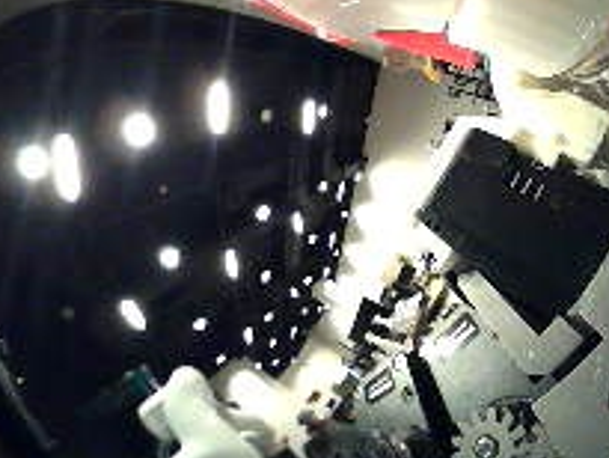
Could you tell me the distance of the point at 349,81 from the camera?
15.321 ft

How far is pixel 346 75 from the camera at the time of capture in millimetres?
4527

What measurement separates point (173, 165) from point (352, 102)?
4385mm

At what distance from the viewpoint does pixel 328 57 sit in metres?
3.934

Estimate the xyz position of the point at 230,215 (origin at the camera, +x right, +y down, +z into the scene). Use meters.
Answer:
(-1.325, -0.204, 4.055)

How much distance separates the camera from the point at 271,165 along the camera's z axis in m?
4.256

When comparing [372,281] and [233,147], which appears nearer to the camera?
[233,147]

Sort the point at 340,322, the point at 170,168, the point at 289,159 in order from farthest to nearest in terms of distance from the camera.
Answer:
the point at 340,322 > the point at 289,159 > the point at 170,168

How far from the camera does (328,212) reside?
6.302 metres

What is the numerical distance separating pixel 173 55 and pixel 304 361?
27.274 ft

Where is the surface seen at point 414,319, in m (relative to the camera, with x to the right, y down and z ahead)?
(0.755, 0.695, 1.500)

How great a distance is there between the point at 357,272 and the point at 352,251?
0.680 meters

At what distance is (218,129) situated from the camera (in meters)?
2.724

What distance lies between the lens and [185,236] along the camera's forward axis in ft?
11.701

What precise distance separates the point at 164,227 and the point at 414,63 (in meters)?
3.803

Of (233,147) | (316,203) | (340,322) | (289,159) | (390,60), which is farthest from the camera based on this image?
(340,322)

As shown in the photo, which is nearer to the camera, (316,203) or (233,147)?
(233,147)

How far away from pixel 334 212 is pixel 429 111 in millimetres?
3883

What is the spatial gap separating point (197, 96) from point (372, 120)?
15.822ft

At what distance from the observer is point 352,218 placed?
271.01 inches

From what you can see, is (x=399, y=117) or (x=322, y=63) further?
(x=399, y=117)

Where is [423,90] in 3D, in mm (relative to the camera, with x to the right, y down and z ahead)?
(2928, -3444, 4435)

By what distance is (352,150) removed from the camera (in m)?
5.867
